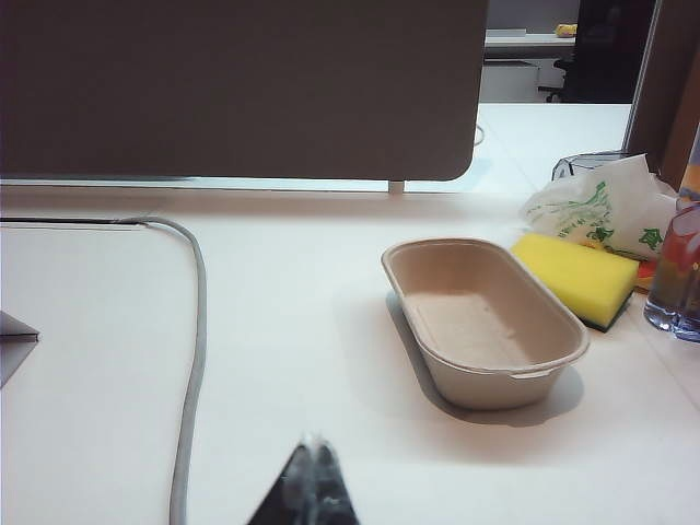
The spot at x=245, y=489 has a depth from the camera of 28 cm.
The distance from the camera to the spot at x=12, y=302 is 46 cm.
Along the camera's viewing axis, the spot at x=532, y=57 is 466 cm out.
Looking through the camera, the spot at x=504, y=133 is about 103 cm away.
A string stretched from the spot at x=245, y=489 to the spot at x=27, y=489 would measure 12 cm.
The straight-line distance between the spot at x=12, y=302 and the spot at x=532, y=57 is 502 cm.
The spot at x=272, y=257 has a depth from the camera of 53 cm.
